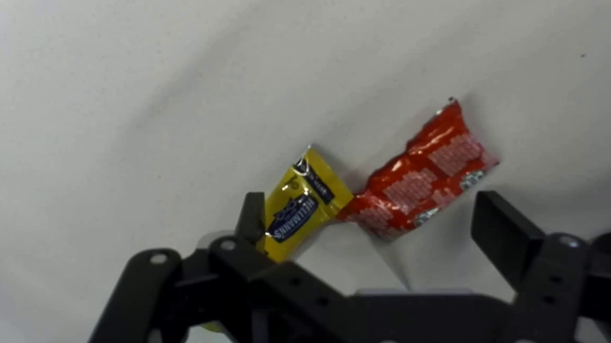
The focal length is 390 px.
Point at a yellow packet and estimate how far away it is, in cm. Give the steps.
Position in the image: (307, 200)
Edges: (275, 188), (317, 227)
Span in pixels = sqrt((317 - 275)^2 + (227 - 188)^2) = 57 px
Real span: about 2.5 cm
Distance = focal length * real span / span in pixels = 390 * 2.5 / 57 = 17.1 cm
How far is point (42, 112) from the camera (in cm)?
16.6
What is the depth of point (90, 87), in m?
0.160
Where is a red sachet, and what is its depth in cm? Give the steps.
Position in the image: (443, 163)
Edges: (371, 230), (471, 133)
Span in pixels = sqrt((471 - 371)^2 + (230 - 133)^2) = 139 px
Real span: about 5.6 cm
Distance = focal length * real span / span in pixels = 390 * 5.6 / 139 = 15.7 cm
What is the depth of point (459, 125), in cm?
14.5
